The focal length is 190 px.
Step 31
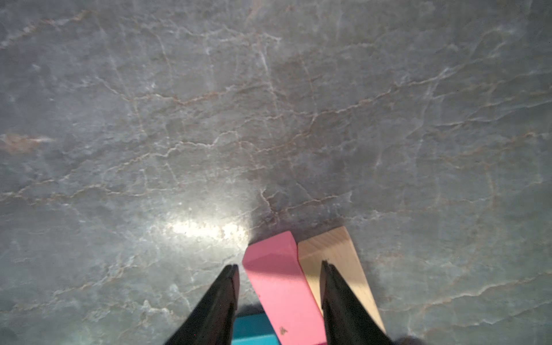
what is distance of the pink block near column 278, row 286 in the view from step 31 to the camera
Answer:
99 mm
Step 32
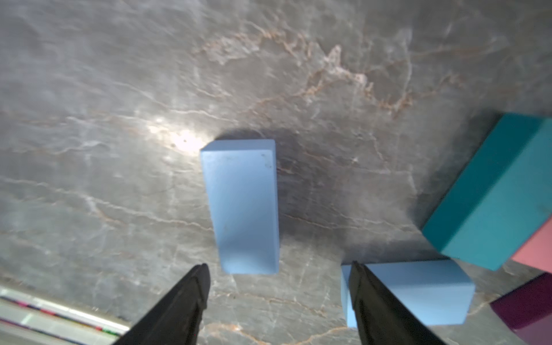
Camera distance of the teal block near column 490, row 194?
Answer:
77 mm
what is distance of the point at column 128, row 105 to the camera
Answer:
84 mm
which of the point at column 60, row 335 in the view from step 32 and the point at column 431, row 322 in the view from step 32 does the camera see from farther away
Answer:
the point at column 60, row 335 in the view from step 32
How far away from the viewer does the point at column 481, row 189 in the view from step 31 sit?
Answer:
101 mm
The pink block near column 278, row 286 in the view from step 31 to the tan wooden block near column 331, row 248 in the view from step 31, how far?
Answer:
33 mm
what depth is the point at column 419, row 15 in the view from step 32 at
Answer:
68 mm
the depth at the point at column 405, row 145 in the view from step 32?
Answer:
85 mm
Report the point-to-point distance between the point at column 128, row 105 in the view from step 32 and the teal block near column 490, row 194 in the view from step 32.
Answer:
154 mm
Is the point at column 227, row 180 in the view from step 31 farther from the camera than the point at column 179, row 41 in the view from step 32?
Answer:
yes
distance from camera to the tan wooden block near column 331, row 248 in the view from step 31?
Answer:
99 mm
